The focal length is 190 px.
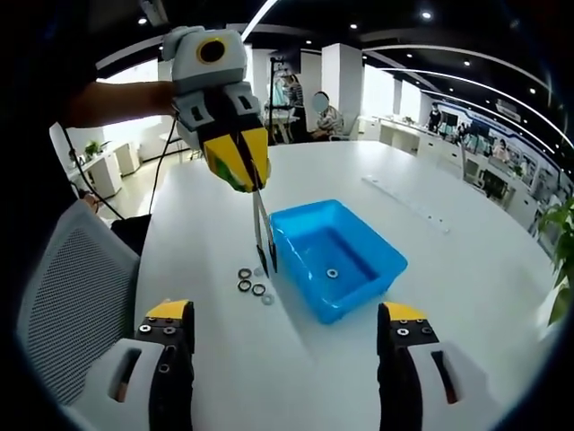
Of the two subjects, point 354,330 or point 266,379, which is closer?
point 266,379

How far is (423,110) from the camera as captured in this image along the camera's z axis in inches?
164.96

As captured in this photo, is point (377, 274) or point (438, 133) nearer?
point (377, 274)

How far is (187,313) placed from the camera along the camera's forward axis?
0.395 ft

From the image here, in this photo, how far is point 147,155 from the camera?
3325mm

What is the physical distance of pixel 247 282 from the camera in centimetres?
23.5

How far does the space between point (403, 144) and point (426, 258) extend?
3366mm

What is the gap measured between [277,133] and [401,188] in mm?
2131

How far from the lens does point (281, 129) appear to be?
2.25 m

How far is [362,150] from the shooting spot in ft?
2.67

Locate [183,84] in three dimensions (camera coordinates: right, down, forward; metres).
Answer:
(-0.098, -0.126, 0.124)

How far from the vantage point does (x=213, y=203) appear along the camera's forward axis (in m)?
0.40

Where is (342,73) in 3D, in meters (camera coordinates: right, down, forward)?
(1.170, -3.171, 3.093)

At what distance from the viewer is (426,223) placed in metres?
0.34

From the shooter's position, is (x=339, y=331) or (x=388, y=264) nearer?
(x=339, y=331)

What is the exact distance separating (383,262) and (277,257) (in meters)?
0.15

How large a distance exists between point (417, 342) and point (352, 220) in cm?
21.4
